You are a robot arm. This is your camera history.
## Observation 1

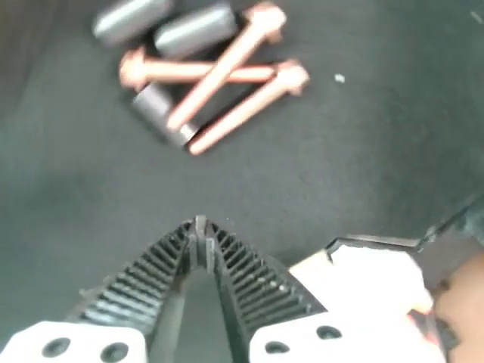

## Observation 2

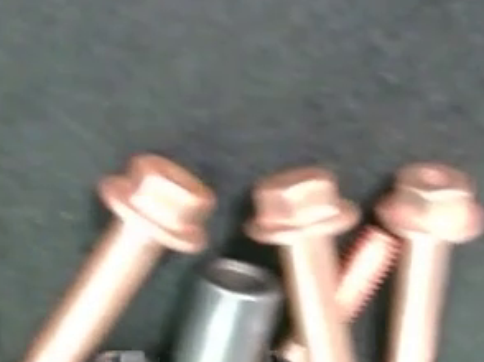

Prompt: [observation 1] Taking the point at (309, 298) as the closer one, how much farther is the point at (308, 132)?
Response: Around 11.3 centimetres, I think.

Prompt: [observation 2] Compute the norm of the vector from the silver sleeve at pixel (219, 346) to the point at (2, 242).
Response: My estimate is 5.0 centimetres.

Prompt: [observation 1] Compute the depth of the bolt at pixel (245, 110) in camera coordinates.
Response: About 18.8 centimetres from the camera.

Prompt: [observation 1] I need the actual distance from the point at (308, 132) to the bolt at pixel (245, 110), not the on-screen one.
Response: About 4.1 centimetres.

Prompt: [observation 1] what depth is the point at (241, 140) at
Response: 20.6 centimetres, roughly.

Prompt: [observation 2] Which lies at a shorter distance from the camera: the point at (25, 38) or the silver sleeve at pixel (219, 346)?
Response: The point at (25, 38).

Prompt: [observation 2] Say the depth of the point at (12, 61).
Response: Around 13.6 centimetres.

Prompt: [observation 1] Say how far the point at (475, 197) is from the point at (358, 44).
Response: About 12.5 centimetres, straight-line.

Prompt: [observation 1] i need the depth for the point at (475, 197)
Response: I'd estimate 21.6 centimetres.

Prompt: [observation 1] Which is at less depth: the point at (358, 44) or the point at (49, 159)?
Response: The point at (358, 44) is in front.

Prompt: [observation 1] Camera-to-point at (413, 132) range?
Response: About 20.0 centimetres from the camera.

